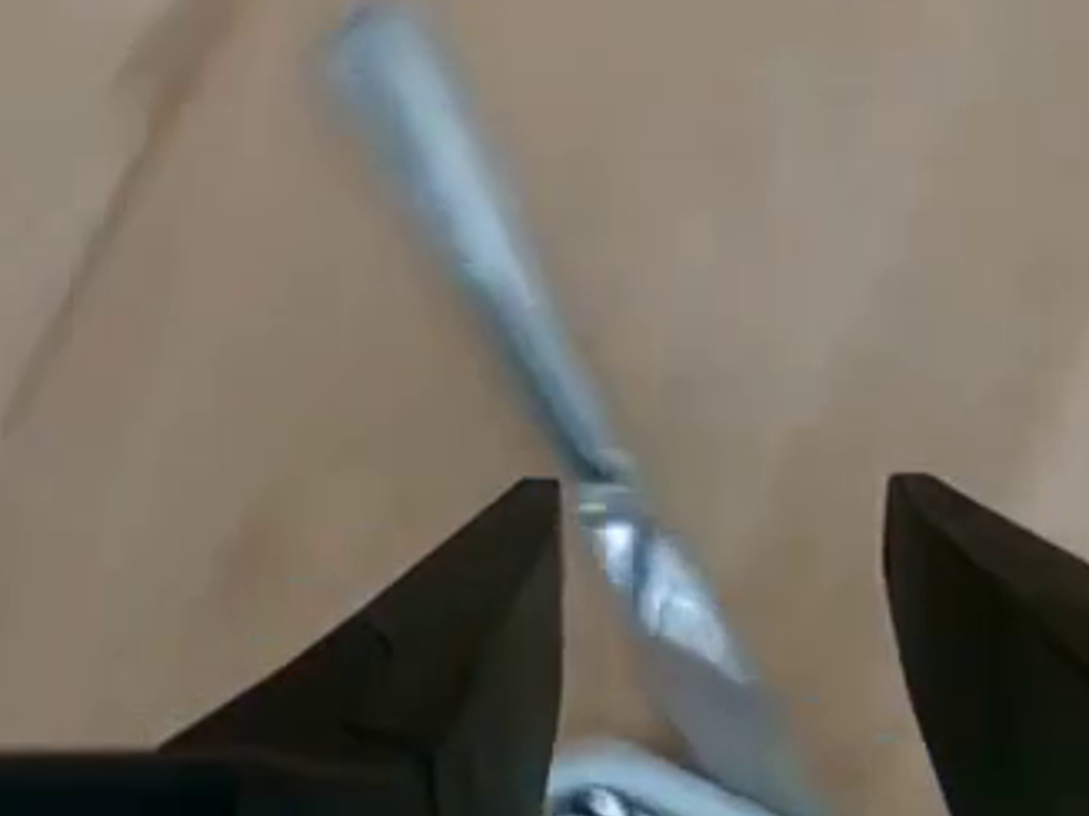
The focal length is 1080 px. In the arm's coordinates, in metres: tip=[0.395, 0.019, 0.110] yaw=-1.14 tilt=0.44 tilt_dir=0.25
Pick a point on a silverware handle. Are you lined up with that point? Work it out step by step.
Silverware handle: at (394, 81)
Where the gripper would land: (614, 465)
Gap right in the image ≈ -0.045 m
Gap up in the image ≈ 0.077 m
Image right, in the arm's axes = (cos(yaw), sin(yaw)) = (cos(-1.14), sin(-1.14)) = (0.418, -0.909)
Image up, in the arm's axes = (-sin(yaw), cos(yaw)) = (0.909, 0.418)
Move = gap right · image right + gap up · image up = -0.045 · (0.418, -0.909) + 0.077 · (0.909, 0.418) = (0.051, 0.073) m
Target = tip + move = (0.395, 0.019) + (0.051, 0.073) = (0.446, 0.092) m
Distance to move = √(0.051² + 0.073²) = 0.089 m
Lined up (within 0.02 m)? 0.089 ≥ 0.02, so no
